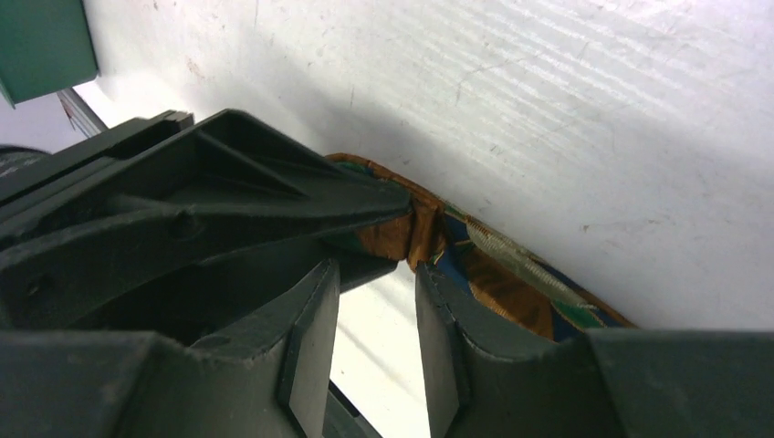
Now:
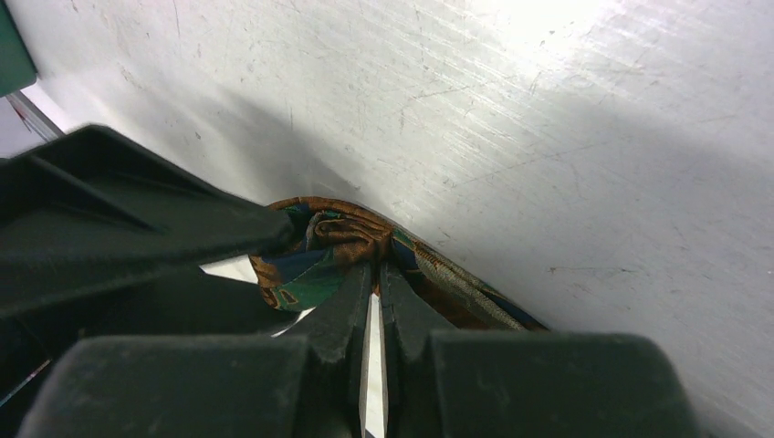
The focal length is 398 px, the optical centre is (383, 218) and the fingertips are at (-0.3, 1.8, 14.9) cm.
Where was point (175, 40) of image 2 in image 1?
[250, 31]
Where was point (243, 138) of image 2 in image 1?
[300, 119]
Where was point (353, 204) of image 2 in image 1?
[401, 177]
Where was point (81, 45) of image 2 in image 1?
[152, 40]
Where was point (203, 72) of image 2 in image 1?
[272, 59]
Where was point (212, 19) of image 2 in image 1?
[290, 10]
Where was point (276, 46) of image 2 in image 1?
[348, 32]
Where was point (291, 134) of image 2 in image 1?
[349, 112]
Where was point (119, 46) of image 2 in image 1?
[191, 39]
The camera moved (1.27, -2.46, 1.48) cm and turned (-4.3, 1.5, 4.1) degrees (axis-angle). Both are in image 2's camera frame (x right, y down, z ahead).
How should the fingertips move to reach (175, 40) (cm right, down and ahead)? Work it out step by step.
Same point in image 1: (250, 31)
Lens distortion: small
With the camera's turn undone = (250, 31) rotated by (4.3, -1.5, -4.1) degrees = (218, 2)
Shift in x = 218 − 175 = 43 px
Pixels from centre = 218 − 383 = -165 px
Depth = (focal length × move right − pixels from centre × move ahead) ÷ shift = (398 × 1.27 − (-165) × 1.48) ÷ 43 = (505.46 − (-244.2)) ÷ 43 = 749.66 ÷ 43 = 17.4 cm
Right of the camera ≈ -9.2 cm
Down from the camera ≈ -7.9 cm
From the fingertips = (right, down, depth) − fingertips = (-9.2, -7.9, 17.4) − (-0.3, 1.8, 14.9) = (-8.9, -9.7, 2.5) cm
Between the fingers? no
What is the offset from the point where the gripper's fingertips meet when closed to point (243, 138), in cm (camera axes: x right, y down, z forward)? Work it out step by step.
Same point in image 1: (300, 119)
Lens distortion: small
With the camera's turn undone = (300, 119) rotated by (4.3, -1.5, -4.1) degrees = (279, 93)
Shift in y = 93 − 138 = -45 px
Pixels from centre = 93 − 218 = -125 px
Depth = (focal length × move down − pixels from centre × move ahead) ÷ shift = (398 × (-2.46) − (-125) × 1.48) ÷ (-45) = (-979.08 − (-185)) ÷ (-45) = -794.08 ÷ (-45) = 17.6 cm
Right of the camera = (x − centre x) × depth ÷ focal length = (243 − 383) × 17.6 ÷ 398 = -6.2 cm
Down from the camera = (y − centre y) × depth ÷ focal length = (138 − 218) × 17.6 ÷ 398 = -3.5 cm
From the fingertips = (right, down, depth) − fingertips = (-6.2, -3.5, 17.6) − (-0.3, 1.8, 14.9) = (-5.9, -5.3, 2.7) cm
Between the fingers? no
